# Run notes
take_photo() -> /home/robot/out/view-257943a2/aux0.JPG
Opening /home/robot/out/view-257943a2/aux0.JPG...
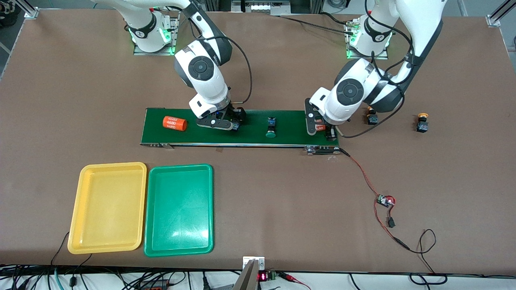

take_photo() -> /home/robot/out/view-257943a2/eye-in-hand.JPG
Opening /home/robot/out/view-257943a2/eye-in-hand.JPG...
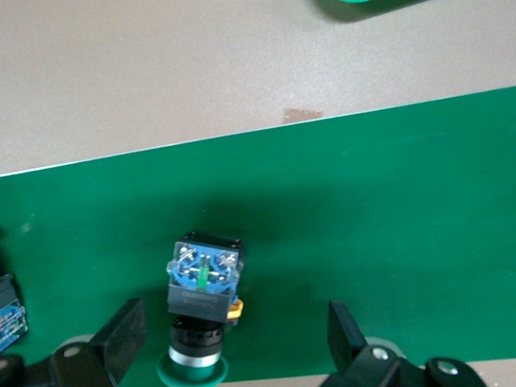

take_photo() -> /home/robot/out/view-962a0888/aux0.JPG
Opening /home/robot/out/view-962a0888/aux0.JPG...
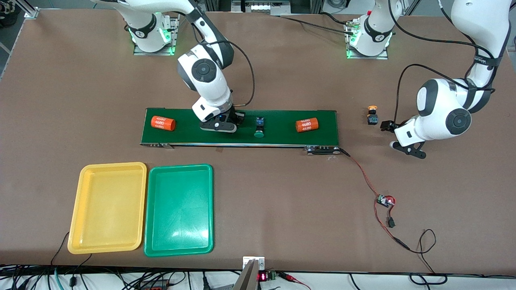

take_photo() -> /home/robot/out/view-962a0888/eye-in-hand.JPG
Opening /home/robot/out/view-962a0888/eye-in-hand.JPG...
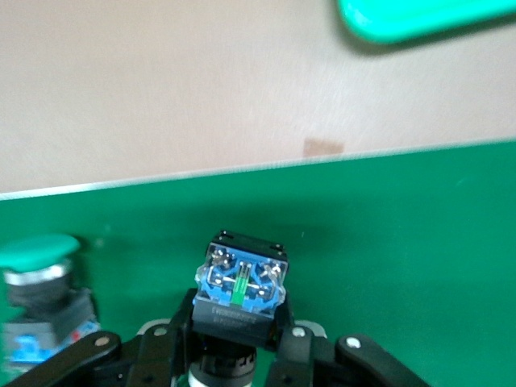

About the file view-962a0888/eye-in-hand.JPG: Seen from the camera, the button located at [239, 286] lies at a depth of 13.4 cm.
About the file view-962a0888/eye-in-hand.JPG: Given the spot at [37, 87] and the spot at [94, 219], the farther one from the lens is the spot at [37, 87].
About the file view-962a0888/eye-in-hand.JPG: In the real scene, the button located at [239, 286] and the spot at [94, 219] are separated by 10.4 cm, point to point.
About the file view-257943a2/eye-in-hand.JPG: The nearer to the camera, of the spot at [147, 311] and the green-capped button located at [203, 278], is the green-capped button located at [203, 278].
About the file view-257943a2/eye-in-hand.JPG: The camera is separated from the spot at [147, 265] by 18.7 cm.
